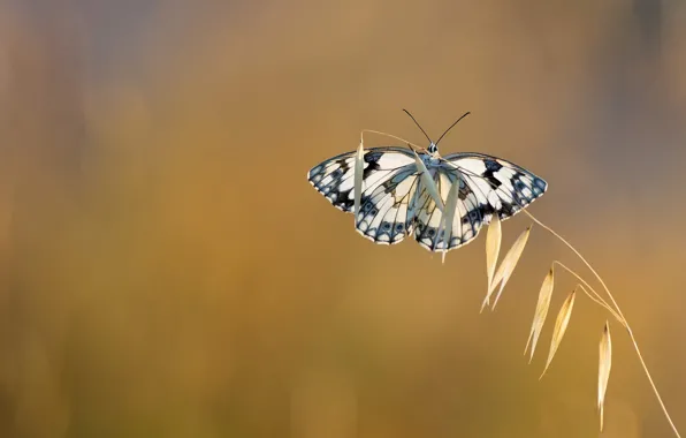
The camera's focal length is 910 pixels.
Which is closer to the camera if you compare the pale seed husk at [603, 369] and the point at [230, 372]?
pale seed husk at [603, 369]
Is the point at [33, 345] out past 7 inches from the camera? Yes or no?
Yes.
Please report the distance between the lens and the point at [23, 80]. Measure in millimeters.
284
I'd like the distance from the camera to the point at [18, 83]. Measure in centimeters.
28.4
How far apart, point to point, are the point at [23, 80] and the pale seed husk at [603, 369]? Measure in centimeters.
19.5
